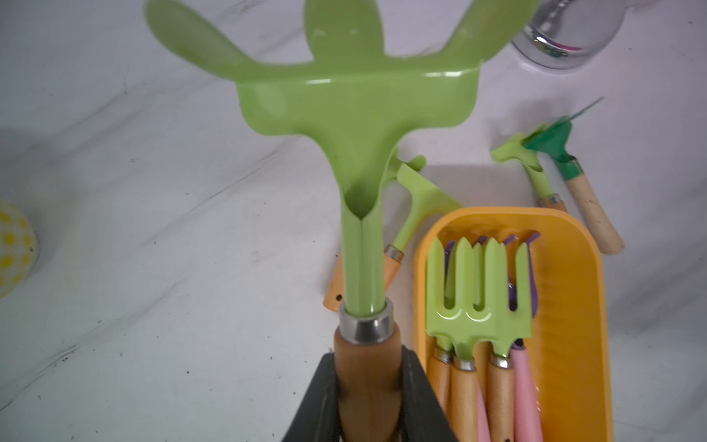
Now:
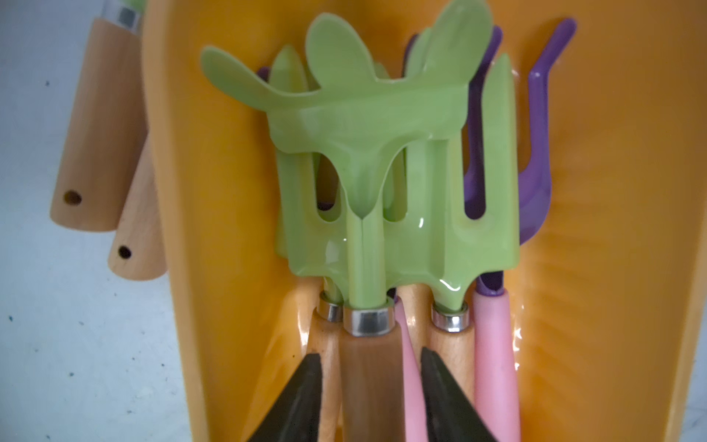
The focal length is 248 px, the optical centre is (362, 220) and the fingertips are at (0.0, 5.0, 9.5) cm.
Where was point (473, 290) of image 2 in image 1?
[512, 348]
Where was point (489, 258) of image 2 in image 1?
[519, 331]
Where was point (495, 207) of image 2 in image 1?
[521, 305]
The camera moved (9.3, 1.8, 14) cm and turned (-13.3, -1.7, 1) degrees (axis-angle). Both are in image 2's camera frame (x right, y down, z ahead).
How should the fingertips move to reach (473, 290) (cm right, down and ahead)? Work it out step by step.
In image 1: (512, 348)
Lens distortion: small, but non-square pixels can throw off triangulation
Depth by eye ~ 11.5 cm
Right of the camera ~ 5.2 cm
Down from the camera ~ 3.0 cm
From the fingertips = (right, down, depth) - fingertips = (5.2, 3.0, 11.5) - (0.0, 5.0, 9.5) = (5.2, -2.0, 2.0) cm
Between the fingers? no
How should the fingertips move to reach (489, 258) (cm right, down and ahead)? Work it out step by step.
In image 1: (519, 331)
Lens distortion: small, but non-square pixels can throw off triangulation
Depth by eye ~ 9.9 cm
Right of the camera = (x - centre x) * depth / focal length = (489 - 362) * 9.9 / 248 = 5.1 cm
Down from the camera = (y - centre y) * depth / focal length = (258 - 220) * 9.9 / 248 = 1.5 cm
From the fingertips = (right, down, depth) - fingertips = (5.1, 1.5, 9.9) - (0.0, 5.0, 9.5) = (5.1, -3.5, 0.4) cm
Between the fingers? no
